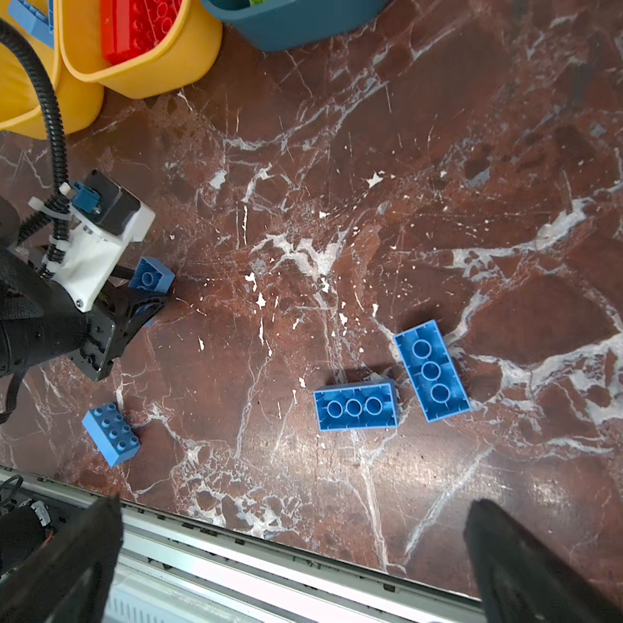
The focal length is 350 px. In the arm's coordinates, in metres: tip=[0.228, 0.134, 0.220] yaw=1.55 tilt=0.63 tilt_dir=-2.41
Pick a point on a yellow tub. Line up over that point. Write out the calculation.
Yellow tub: at (178, 61)
Spot straight below the gripper: (400, 374)
Offset right in the picture ≈ -0.187 m
Offset up in the picture ≈ 0.259 m
Picture right, in the arm's axes = (cos(yaw), sin(yaw)) = (cos(1.55), sin(1.55)) = (0.021, 1.000)
Picture up, in the arm's axes = (-sin(yaw), cos(yaw)) = (-1.000, 0.021)
Move = offset right × picture right + offset up × picture up = -0.187 × (0.021, 1.000) + 0.259 × (-1.000, 0.021) = (-0.263, -0.182) m
New position = tip + move = (0.228, 0.134) + (-0.263, -0.182) = (-0.035, -0.048) m
Length of the move = √((-0.263)² + (-0.182)²) = 0.320 m
Lined up before moving (within 0.02 m)? 0.320 ≥ 0.02, so no
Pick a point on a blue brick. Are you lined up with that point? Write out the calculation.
Blue brick: at (424, 353)
Spot straight below the gripper: (400, 374)
Offset right in the picture ≈ 0.019 m
Offset up in the picture ≈ 0.019 m
Picture right, in the arm's axes = (cos(yaw), sin(yaw)) = (cos(1.55), sin(1.55)) = (0.021, 1.000)
Picture up, in the arm's axes = (-sin(yaw), cos(yaw)) = (-1.000, 0.021)
Move = offset right × picture right + offset up × picture up = 0.019 × (0.021, 1.000) + 0.019 × (-1.000, 0.021) = (-0.019, 0.019) m
New position = tip + move = (0.228, 0.134) + (-0.019, 0.019) = (0.209, 0.153) m
Length of the move = √((-0.019)² + 0.019²) = 0.027 m
Lined up (within 0.02 m)? 0.027 ≥ 0.02, so no
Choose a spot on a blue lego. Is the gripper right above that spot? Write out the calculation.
Blue lego: at (355, 405)
Spot straight below the gripper: (400, 374)
Offset right in the picture ≈ -0.034 m
Offset up in the picture ≈ -0.024 m
Picture right, in the arm's axes = (cos(yaw), sin(yaw)) = (cos(1.55), sin(1.55)) = (0.021, 1.000)
Picture up, in the arm's axes = (-sin(yaw), cos(yaw)) = (-1.000, 0.021)
Move = offset right × picture right + offset up × picture up = -0.034 × (0.021, 1.000) + (-0.024) × (-1.000, 0.021) = (0.023, -0.035) m
New position = tip + move = (0.228, 0.134) + (0.023, -0.035) = (0.251, 0.099) m
Length of the move = √(0.023² + (-0.035)²) = 0.042 m
Lined up (within 0.02 m)? 0.042 ≥ 0.02, so no
